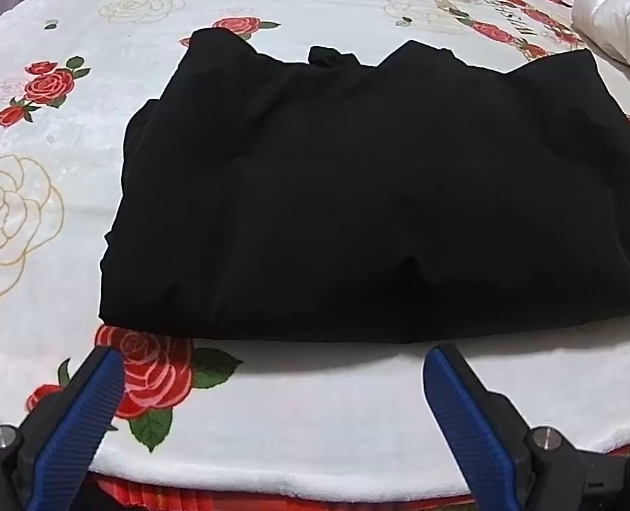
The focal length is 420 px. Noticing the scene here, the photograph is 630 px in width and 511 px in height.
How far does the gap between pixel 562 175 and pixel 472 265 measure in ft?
0.43

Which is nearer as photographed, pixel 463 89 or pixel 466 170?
pixel 466 170

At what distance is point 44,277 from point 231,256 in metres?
0.20

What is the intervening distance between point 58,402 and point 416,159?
0.28 metres

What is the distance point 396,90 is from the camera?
0.36 meters

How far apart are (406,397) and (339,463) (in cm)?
7.1

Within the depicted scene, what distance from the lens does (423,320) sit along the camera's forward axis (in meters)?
0.29

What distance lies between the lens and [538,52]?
0.71m

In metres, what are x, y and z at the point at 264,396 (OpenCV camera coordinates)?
(-0.035, 0.103, 0.294)

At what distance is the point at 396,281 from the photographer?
0.27 m

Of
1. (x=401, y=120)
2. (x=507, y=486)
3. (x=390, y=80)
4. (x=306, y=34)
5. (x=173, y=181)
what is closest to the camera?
(x=507, y=486)

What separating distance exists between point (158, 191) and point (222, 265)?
2.79 inches

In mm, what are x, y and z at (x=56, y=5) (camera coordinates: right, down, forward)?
(-546, -540, 668)

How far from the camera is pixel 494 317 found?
0.29 m

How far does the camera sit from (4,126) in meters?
0.43

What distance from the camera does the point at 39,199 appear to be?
1.245 feet

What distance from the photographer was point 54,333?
0.978 feet

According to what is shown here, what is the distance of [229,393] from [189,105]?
0.23 m

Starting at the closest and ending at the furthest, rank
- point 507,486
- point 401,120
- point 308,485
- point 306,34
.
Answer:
point 507,486 → point 308,485 → point 401,120 → point 306,34

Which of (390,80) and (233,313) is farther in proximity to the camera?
(390,80)

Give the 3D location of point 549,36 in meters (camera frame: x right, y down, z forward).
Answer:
(0.563, -0.496, 0.782)

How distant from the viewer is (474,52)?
0.66m
